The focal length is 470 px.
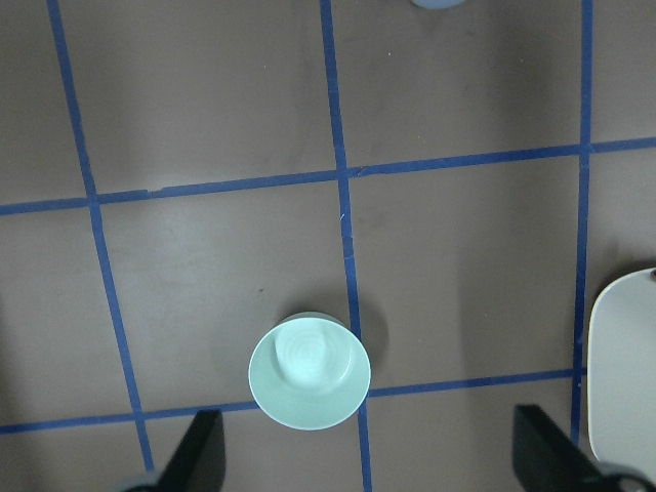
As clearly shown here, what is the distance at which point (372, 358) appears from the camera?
506 mm

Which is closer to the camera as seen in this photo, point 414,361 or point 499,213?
point 499,213

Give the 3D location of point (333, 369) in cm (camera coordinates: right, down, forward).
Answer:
(-0.1, 13.6, 50.7)

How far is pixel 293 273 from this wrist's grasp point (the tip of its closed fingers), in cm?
32.8

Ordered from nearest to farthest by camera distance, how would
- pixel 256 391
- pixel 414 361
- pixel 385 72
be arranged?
pixel 385 72, pixel 256 391, pixel 414 361

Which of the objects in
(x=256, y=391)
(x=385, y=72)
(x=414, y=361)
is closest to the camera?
(x=385, y=72)

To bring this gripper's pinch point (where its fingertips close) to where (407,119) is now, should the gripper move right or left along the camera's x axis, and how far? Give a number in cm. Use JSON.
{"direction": "right", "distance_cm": 5.9}

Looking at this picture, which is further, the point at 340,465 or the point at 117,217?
the point at 340,465

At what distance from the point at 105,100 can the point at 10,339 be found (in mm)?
271

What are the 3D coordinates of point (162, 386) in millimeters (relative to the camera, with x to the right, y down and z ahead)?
(-185, 155, 510)

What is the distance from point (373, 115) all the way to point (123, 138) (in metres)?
0.238

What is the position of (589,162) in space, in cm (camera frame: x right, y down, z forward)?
(25.0, -7.9, 46.2)

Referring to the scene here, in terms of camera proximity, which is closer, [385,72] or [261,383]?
[385,72]

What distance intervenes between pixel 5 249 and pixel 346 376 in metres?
0.369

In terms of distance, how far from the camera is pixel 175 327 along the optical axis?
1.621 ft

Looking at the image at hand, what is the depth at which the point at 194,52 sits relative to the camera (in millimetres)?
431

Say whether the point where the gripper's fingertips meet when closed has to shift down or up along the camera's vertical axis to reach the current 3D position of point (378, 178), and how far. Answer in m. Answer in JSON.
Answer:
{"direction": "up", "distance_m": 0.122}

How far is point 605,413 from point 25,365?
0.632m

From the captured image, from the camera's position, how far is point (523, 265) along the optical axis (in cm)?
48.6

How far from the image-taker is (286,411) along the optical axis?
1.592ft

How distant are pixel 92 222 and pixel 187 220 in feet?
0.305

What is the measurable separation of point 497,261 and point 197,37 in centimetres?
36.0

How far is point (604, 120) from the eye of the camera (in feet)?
1.485

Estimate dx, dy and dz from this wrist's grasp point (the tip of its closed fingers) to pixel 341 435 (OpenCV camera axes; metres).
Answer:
(-0.002, 0.154, 0.368)

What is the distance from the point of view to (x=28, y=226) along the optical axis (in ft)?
1.528

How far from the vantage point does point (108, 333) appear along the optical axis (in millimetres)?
494

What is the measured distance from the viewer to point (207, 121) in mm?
446
